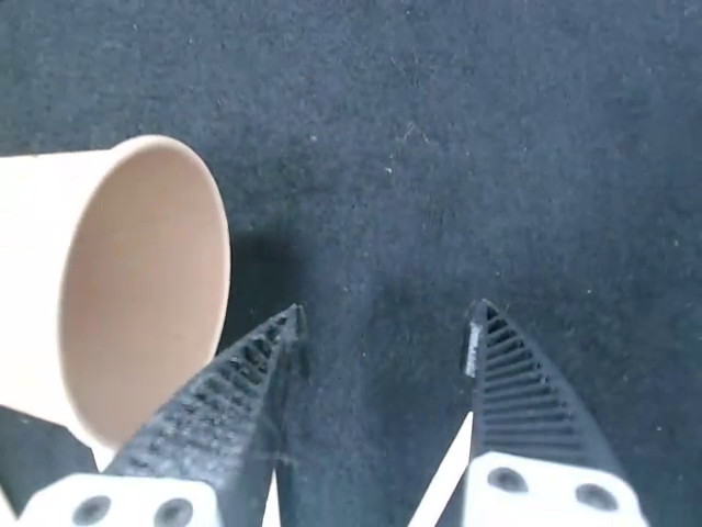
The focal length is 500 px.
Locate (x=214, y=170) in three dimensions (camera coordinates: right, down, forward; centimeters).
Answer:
(-4.3, -2.9, 16.6)

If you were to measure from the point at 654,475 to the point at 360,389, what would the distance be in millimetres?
85

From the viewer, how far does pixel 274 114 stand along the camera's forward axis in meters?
0.17

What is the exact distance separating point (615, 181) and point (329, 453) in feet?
0.40

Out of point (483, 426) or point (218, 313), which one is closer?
point (483, 426)

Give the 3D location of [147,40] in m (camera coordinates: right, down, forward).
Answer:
(-0.070, -0.077, 0.177)

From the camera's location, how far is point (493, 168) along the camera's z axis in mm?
159

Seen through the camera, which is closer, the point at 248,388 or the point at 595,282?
the point at 248,388

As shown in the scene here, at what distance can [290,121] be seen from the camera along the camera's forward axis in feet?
0.55

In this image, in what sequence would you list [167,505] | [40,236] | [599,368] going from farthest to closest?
[599,368]
[40,236]
[167,505]

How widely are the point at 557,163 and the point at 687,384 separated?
0.244 ft

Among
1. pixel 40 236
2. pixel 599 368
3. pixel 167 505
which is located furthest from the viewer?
pixel 599 368

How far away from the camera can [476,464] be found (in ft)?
0.26

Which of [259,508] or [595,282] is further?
[595,282]

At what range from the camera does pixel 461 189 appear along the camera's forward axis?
158 mm

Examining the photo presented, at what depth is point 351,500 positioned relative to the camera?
5.71 inches

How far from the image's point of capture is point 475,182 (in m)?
0.16

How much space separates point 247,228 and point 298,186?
0.02 meters

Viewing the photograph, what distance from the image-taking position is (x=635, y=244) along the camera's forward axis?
151 mm

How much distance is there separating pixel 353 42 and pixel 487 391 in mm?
125

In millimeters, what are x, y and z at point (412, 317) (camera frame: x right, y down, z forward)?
(21, 19, 153)

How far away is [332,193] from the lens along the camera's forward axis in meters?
0.16

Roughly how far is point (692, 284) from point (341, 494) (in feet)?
0.39
